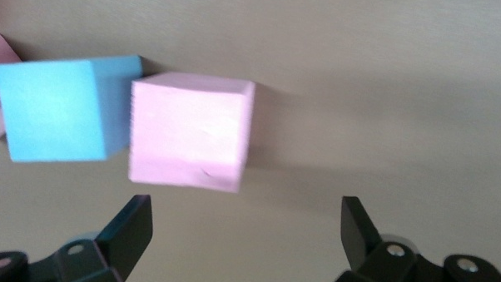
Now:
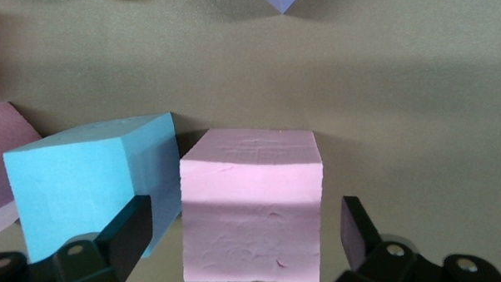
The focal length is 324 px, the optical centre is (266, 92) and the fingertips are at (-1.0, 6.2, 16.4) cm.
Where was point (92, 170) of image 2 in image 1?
[65, 85]
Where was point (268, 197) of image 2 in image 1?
[200, 117]
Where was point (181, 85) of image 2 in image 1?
[148, 32]
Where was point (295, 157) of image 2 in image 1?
[226, 89]
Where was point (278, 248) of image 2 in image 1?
[205, 160]
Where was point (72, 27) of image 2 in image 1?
out of view
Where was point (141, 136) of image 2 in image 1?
[109, 65]
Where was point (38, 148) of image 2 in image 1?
[22, 63]
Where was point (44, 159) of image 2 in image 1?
[27, 72]
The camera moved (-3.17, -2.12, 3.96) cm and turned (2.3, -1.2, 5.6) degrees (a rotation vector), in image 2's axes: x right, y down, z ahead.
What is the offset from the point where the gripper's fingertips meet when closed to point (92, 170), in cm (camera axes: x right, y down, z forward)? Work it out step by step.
Same point in image 1: (65, 85)
Lens distortion: small
With the camera's turn undone = (65, 85) rotated by (-2.3, 1.2, -5.6) degrees = (75, 117)
Parallax in y = 117 - 170 = -53 px
Pixels from centre = 117 - 92 = 25 px
Depth = (focal length × move down - pixels from centre × move ahead) / parallax = (324 × (-2.12) - 25 × 3.96) / (-53) = (-686.88 - 99) / (-53) = -785.88 / (-53) = 14.8 cm
Right of the camera = (x - centre x) × depth / focal length = (92 - 266) × 14.8 / 324 = -7.9 cm
Down from the camera = (y - centre y) × depth / focal length = (170 - 92) × 14.8 / 324 = 3.6 cm
From the fingertips = (right, down, depth) - fingertips = (-7.9, 3.6, 14.8) - (-1.0, 6.2, 16.4) = (-6.9, -2.6, -1.6) cm
Between the fingers? no
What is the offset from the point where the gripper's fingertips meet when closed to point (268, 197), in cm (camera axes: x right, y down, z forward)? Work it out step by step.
Same point in image 1: (200, 117)
Lens distortion: small
With the camera's turn undone = (200, 117) rotated by (-2.3, 1.2, -5.6) degrees = (210, 136)
Parallax in y = 136 - 197 = -61 px
Pixels from centre = 136 - 92 = 44 px
Depth = (focal length × move down - pixels from centre × move ahead) / parallax = (324 × (-2.12) - 44 × 3.96) / (-61) = (-686.88 - 174.24) / (-61) = -861.12 / (-61) = 14.1 cm
Right of the camera = (x - centre x) × depth / focal length = (268 - 266) × 14.1 / 324 = 0.1 cm
Down from the camera = (y - centre y) × depth / focal length = (197 - 92) × 14.1 / 324 = 4.6 cm
From the fingertips = (right, down, depth) - fingertips = (0.1, 4.6, 14.1) - (-1.0, 6.2, 16.4) = (1.1, -1.6, -2.3) cm
Between the fingers? no
